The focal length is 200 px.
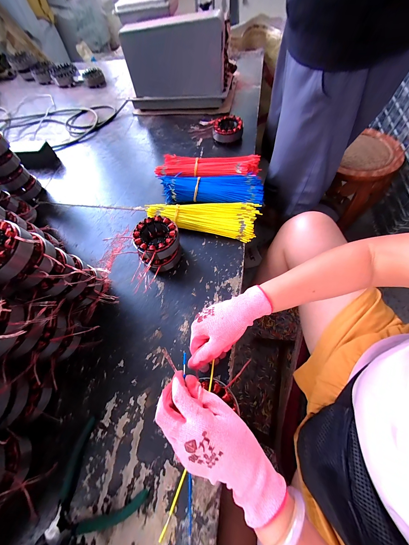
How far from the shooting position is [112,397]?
1.087ft

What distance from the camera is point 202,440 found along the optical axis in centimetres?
21.1

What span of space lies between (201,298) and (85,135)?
721 millimetres

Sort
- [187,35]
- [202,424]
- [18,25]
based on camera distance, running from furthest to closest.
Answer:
[18,25] → [187,35] → [202,424]

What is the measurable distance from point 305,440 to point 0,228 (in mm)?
565

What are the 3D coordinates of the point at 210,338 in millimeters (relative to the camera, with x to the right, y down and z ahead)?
(8, 95, 286)

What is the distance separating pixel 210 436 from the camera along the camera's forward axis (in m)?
0.212

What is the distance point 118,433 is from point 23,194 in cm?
62.8

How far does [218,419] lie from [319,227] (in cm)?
40.6

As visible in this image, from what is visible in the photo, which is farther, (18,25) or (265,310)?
(18,25)

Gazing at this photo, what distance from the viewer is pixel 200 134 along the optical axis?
1.994ft

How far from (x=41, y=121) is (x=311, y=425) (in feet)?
4.050

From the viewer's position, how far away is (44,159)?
1.962 feet

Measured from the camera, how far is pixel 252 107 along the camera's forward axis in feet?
2.214

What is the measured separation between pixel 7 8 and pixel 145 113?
1.248 m

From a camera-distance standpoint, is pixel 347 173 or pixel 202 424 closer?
pixel 202 424

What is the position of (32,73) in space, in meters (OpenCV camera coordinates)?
(-0.783, -0.900, 0.904)

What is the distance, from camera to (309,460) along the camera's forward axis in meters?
0.318

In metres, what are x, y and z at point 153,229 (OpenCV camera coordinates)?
(-0.106, -0.088, 0.414)

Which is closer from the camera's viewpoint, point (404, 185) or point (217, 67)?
point (217, 67)

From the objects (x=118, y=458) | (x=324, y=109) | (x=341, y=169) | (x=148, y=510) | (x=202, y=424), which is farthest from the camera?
(x=341, y=169)

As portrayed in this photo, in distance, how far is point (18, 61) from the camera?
90.6 centimetres

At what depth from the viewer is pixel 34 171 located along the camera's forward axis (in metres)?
0.600
